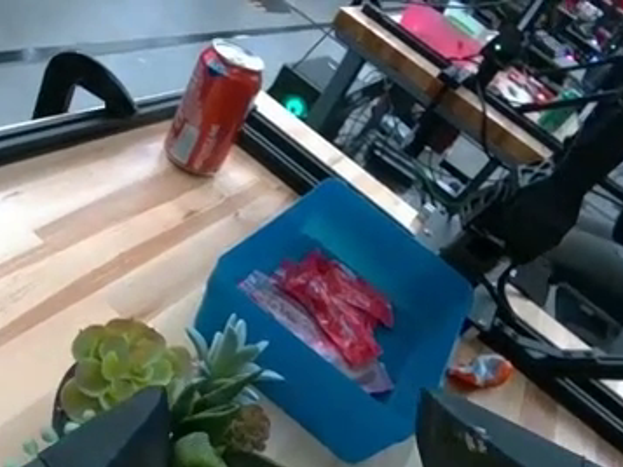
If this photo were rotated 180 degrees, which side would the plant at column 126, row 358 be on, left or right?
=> right
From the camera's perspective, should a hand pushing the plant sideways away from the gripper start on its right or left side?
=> right
